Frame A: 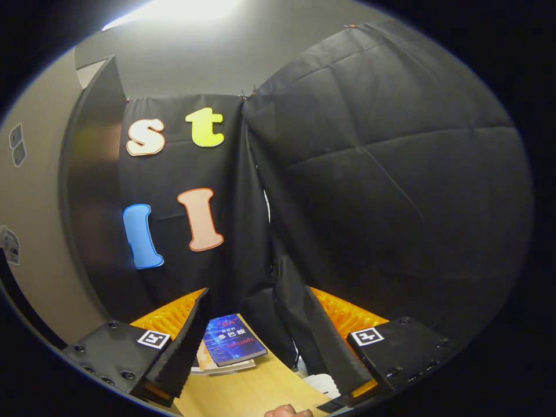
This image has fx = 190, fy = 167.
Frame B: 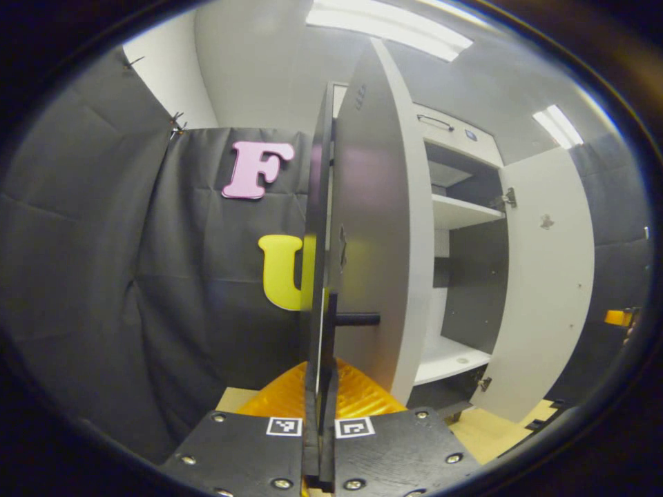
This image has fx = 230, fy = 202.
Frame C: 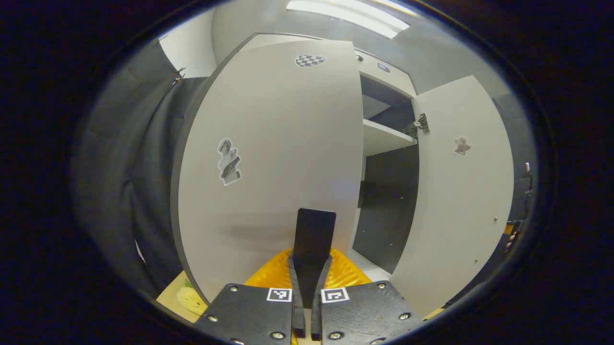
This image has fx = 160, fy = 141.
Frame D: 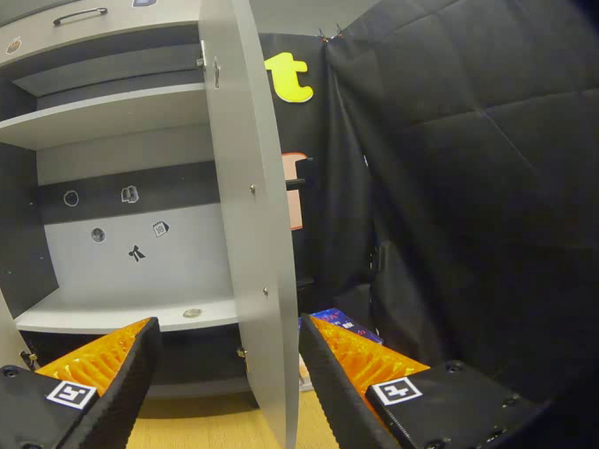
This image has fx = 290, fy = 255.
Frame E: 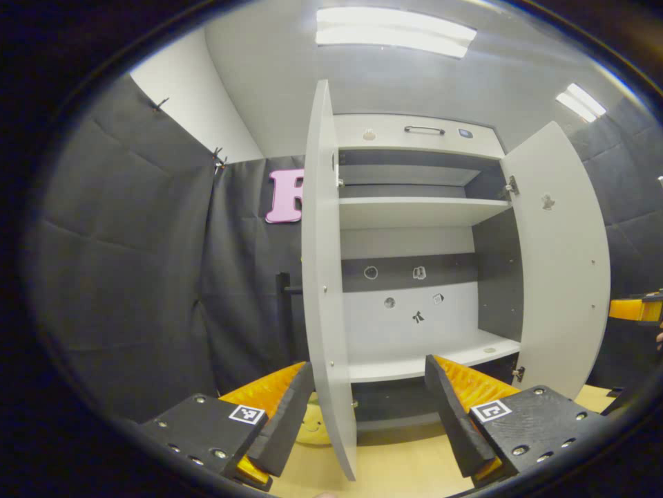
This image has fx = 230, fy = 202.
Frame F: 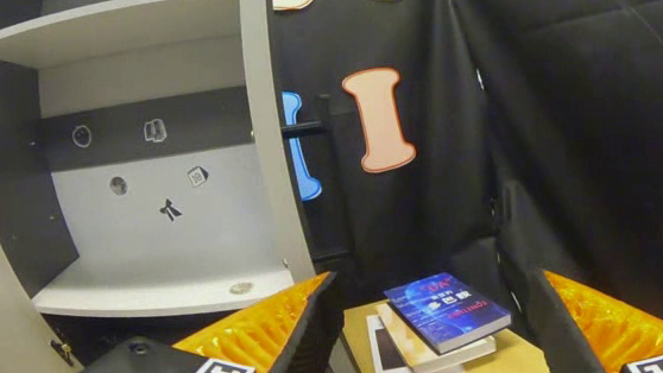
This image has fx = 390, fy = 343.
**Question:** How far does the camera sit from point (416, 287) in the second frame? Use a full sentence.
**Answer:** The estimated depth of point (416, 287) in the second frame from the camera is 13.9 cm.

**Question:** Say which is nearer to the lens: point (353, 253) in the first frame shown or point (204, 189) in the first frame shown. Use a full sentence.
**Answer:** For point (353, 253) in the first frame shown versus point (204, 189) in the first frame shown, closer to the camera is point (353, 253) in the first frame shown.

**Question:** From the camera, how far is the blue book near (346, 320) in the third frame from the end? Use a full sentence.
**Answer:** From where the picture was taken, the blue book near (346, 320) in the third frame from the end is about 80.3 cm away.

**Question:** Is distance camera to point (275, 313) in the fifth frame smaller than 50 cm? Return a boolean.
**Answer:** False

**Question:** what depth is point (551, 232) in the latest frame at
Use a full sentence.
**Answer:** The camera depth at point (551, 232) in the latest frame is 92.9 cm.

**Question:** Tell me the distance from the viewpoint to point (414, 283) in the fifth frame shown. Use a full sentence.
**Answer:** Looking through the camera, point (414, 283) in the fifth frame shown is about 74.2 cm away.

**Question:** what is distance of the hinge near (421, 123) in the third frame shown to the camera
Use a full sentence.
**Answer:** The depth of the hinge near (421, 123) in the third frame shown is 28.2 cm.

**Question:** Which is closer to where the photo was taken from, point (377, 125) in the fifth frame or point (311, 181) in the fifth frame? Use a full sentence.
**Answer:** Of the two, point (377, 125) in the fifth frame and point (311, 181) in the fifth frame, the one nearest the camera is point (311, 181) in the fifth frame.

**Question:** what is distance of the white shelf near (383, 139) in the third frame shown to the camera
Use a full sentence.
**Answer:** The white shelf near (383, 139) in the third frame shown is at a depth of 33.1 cm.

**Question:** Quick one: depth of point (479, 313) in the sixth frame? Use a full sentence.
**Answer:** Seen from the camera, point (479, 313) in the sixth frame lies at a depth of 68.4 cm.

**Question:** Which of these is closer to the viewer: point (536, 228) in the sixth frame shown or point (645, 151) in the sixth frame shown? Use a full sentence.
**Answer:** Between point (536, 228) in the sixth frame shown and point (645, 151) in the sixth frame shown, the one that comes first in depth is point (645, 151) in the sixth frame shown.

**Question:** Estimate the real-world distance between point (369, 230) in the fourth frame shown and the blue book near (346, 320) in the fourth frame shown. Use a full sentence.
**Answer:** Between point (369, 230) in the fourth frame shown and the blue book near (346, 320) in the fourth frame shown, the distance is 45.7 cm.

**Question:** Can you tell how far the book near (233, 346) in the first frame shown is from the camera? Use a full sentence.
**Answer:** The book near (233, 346) in the first frame shown appears at a camera distance of 41.8 cm.

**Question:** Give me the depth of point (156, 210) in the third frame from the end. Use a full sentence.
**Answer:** Point (156, 210) in the third frame from the end has a depth from the camera of 62.0 cm.

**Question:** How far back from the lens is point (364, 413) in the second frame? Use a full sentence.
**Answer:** The distance from the camera to point (364, 413) in the second frame is 7.5 cm.

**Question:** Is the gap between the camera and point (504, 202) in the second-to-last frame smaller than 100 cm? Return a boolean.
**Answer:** True

